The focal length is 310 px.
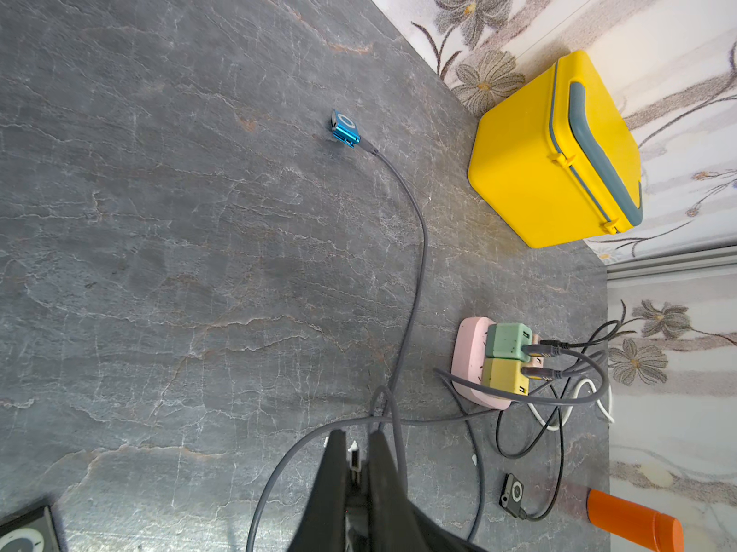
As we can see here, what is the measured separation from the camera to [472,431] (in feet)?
1.348

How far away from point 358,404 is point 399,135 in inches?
12.38

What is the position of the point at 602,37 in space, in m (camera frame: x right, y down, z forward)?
(0.319, -0.307, 0.435)

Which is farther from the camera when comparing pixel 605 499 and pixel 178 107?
pixel 605 499

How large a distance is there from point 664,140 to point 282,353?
690mm

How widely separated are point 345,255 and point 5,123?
26.2 centimetres

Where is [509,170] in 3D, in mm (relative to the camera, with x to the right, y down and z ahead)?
(195, -138, 438)

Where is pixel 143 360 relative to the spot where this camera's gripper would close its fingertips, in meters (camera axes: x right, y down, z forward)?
(-0.156, 0.007, 0.118)

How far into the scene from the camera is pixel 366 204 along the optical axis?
358 millimetres

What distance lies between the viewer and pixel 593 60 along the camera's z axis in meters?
0.459

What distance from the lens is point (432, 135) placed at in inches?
17.69

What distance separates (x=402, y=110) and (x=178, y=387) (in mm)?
395

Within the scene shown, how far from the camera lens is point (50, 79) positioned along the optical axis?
20.2 cm

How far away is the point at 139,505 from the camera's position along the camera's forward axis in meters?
0.202

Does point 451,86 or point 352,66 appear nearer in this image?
point 352,66

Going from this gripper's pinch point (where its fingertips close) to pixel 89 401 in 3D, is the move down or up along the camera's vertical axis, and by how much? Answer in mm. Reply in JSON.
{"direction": "down", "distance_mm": 27}

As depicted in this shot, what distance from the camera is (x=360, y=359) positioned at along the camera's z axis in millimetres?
324

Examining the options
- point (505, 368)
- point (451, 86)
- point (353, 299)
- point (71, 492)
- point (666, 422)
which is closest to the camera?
point (71, 492)

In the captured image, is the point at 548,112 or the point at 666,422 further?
the point at 666,422

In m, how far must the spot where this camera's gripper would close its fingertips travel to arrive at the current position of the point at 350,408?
0.227

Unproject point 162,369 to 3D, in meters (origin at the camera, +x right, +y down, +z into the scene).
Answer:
(-0.150, 0.064, 0.219)

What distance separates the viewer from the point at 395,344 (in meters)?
0.356

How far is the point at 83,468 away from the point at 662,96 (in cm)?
78.1

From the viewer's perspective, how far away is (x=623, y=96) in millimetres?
494

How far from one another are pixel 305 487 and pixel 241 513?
0.180ft

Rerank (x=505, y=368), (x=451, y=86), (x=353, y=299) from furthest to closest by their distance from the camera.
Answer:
(x=451, y=86), (x=505, y=368), (x=353, y=299)

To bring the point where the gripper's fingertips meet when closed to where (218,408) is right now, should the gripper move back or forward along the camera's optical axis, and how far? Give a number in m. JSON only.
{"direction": "forward", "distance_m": 0.143}
